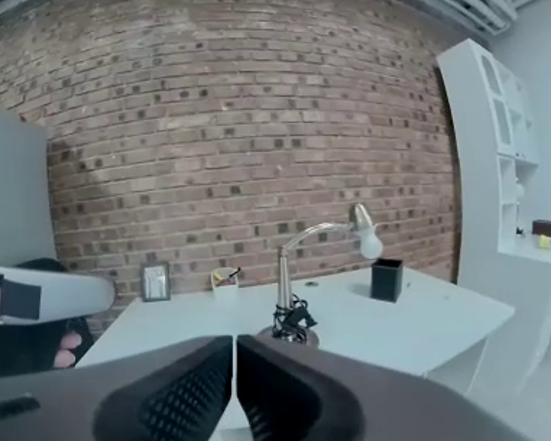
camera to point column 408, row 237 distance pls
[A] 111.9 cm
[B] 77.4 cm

[A]

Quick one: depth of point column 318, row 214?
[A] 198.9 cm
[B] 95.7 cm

[B]

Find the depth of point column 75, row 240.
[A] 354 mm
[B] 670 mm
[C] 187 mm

[B]

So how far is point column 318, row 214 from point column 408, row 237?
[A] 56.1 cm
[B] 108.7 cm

[A]

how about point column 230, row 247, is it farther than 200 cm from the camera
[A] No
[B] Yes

[A]

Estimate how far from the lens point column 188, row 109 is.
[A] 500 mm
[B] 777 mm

[B]

